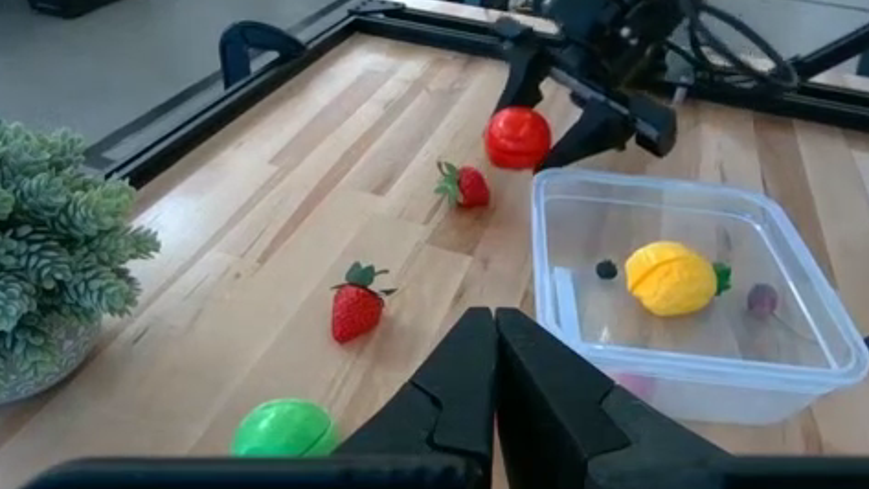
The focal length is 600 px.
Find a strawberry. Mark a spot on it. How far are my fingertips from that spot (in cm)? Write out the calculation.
Where the fingertips would meet: at (504, 339), depth: about 11.0 cm
Strawberry: at (357, 311), depth: about 36.5 cm
Forward = object depth - fingertip depth = 36.5 - 11.0 = 25.5 cm
Right of the fingertips: about -6.6 cm
Down from the fingertips: about 2.7 cm
Straight-line distance = sqrt(forward^2 + right^2 + down^2) = sqrt(25.5^2 + (-6.6)^2 + 2.7^2) = 26.5 cm
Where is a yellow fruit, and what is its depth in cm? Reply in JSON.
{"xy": [675, 278], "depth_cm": 38.2}
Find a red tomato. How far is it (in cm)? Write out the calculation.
Position in the image: (515, 131)
Opposite edges: (485, 137), (550, 137)
Size in pixels = 550 - 485 = 65 px
True size: about 5.1 cm
Distance = focal length * true size / size in pixels = 600 * 5.1 / 65 = 47.1 cm
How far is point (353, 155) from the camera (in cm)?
54.3
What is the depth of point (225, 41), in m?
0.67
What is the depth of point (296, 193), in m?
0.49
